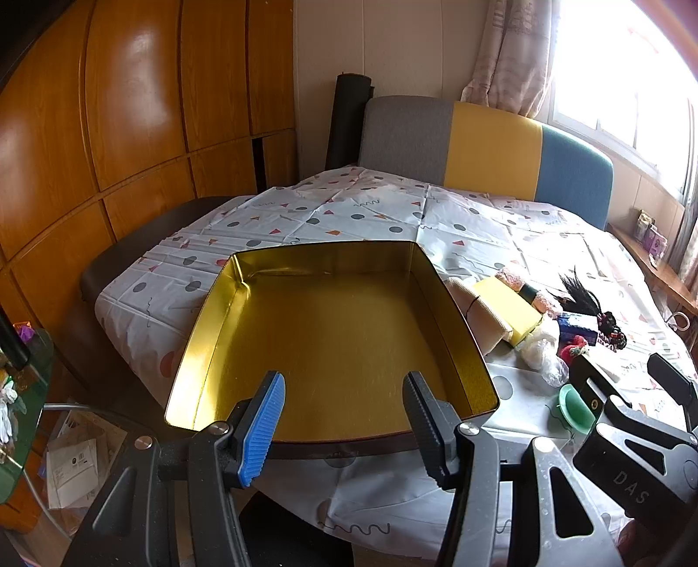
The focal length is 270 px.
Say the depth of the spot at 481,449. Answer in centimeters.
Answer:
Looks like 6.3 centimeters.
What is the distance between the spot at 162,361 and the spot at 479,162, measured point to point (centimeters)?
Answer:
roughly 113.2 centimeters
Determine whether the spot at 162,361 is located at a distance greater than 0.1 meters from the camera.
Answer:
yep
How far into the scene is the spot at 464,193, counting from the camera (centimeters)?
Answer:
About 86.7 centimeters.
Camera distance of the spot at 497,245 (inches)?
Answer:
The depth is 20.2 inches.
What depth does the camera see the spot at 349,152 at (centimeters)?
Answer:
Depth: 110.1 centimeters.
